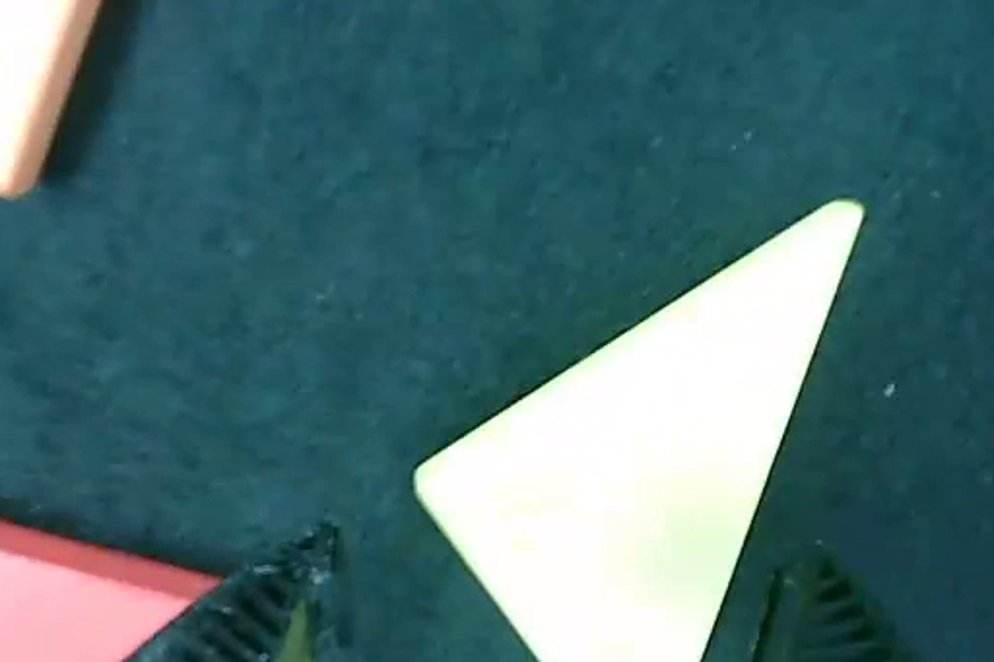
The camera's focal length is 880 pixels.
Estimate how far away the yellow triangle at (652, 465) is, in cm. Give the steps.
True size ≈ 4.1 cm
Opposite edges: (503, 411), (757, 503)
Size in the image = √((757 − 503)² + (503 − 411)²) = 270 px
Distance = focal length × true size ÷ size in the image = 880 × 4.1 ÷ 270 = 13.4 cm
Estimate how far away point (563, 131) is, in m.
0.112
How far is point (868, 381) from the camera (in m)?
0.125
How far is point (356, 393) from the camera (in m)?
0.126
